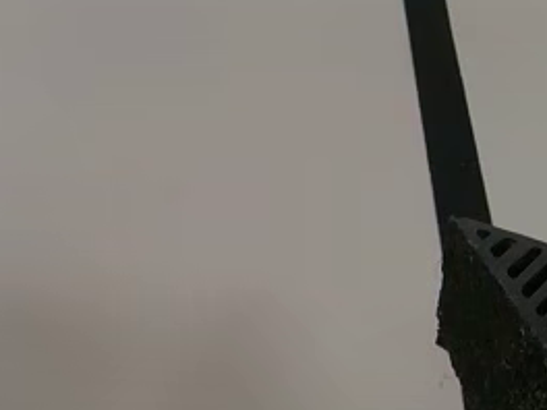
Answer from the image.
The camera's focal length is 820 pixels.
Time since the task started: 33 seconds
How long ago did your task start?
33 seconds ago
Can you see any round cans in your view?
No, none.
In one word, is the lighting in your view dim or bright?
Dim
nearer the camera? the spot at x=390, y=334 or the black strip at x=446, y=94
The spot at x=390, y=334 is closest.
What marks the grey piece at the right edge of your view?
A row of dark slots
